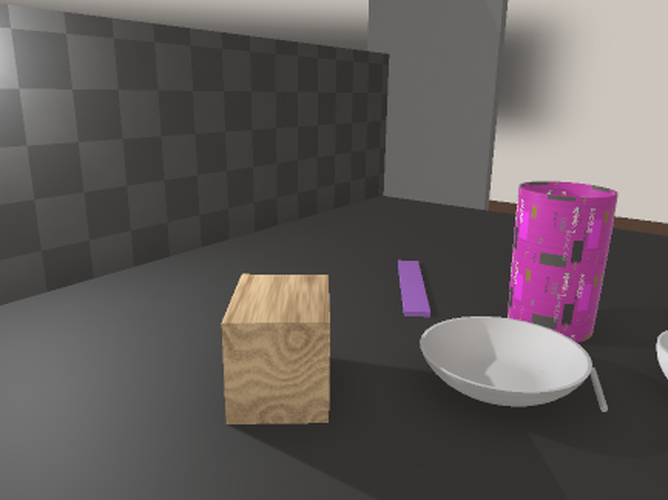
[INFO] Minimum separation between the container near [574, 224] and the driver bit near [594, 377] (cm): 6 cm
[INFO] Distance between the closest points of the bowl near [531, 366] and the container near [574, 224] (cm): 4 cm
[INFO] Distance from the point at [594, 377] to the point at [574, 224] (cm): 14 cm
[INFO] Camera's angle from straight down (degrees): 74 degrees
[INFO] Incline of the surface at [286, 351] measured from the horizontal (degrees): 90 degrees
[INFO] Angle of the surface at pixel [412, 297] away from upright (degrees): 90 degrees
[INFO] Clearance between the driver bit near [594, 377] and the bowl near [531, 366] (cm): 2 cm
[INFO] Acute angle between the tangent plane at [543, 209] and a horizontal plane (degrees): 90 degrees
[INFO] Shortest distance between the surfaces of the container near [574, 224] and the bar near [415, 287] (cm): 8 cm
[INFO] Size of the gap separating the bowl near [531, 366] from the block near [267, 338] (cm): 8 cm
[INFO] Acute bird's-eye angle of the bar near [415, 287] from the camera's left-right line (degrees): 86 degrees
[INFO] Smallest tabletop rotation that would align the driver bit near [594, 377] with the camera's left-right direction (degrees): 73 degrees
